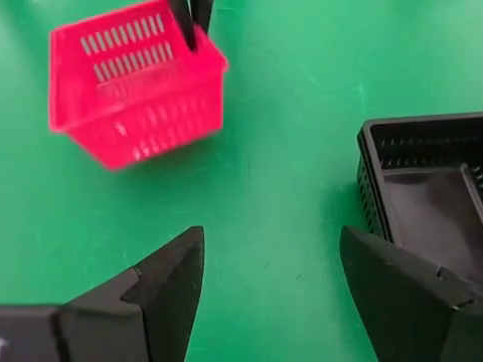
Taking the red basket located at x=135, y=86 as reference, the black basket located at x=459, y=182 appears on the right side in the photo.
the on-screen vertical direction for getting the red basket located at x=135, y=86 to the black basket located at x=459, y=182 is down
